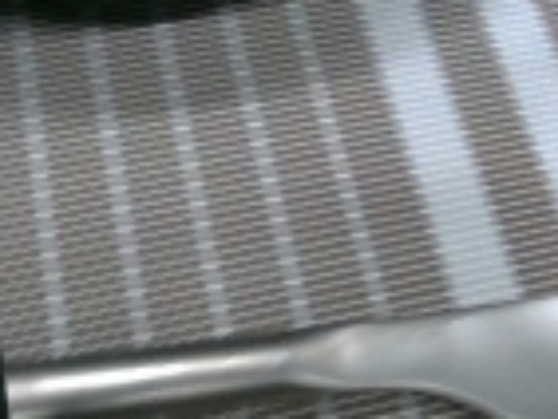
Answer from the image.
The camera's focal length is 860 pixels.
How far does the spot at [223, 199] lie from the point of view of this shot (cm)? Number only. 15.1
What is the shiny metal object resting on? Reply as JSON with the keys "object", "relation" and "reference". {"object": "shiny metal utensil", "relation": "on", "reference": "striped woven placemat"}
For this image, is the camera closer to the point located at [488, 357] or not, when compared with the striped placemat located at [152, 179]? yes
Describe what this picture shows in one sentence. A close-up of a brown-grey woven placemat with pale stripes, with part of a shiny metal utensil along the bottom and a dark curved edge at the top left.
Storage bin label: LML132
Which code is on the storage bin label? The storage bin label reads LML132.
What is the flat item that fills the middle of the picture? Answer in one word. Placemat
